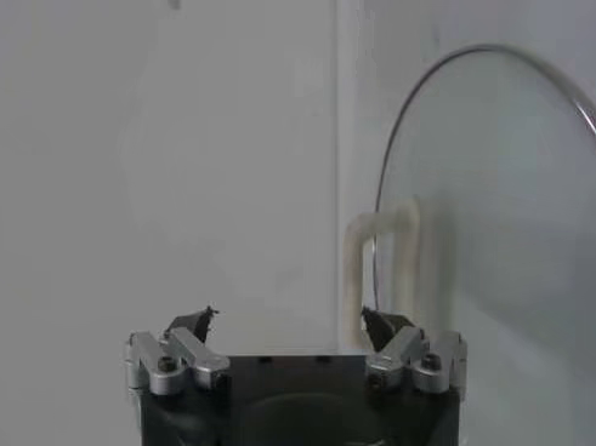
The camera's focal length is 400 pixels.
Work out how far the cover @ [520, 244] is from the camera's viewpoint. Use a full sentence. Answer: Along the camera's viewing axis, the cover @ [520, 244] is 8.1 in out.
Work out how far the handle @ [380, 273] is from the camera's viewpoint. Use a full sentence. Answer: Along the camera's viewing axis, the handle @ [380, 273] is 15.6 in out.
Work out how far the spot at [535, 417] is from the camera's viewpoint. Use a full sentence. Answer: Along the camera's viewing axis, the spot at [535, 417] is 7.7 in out.
Work out how far the spot at [386, 386] is from the camera's viewpoint. Use a full sentence. Answer: Along the camera's viewing axis, the spot at [386, 386] is 6.0 in out.
Work out how far the spot at [387, 181] is from the camera's viewpoint. Use a full sentence. Answer: Along the camera's viewing axis, the spot at [387, 181] is 15.2 in out.
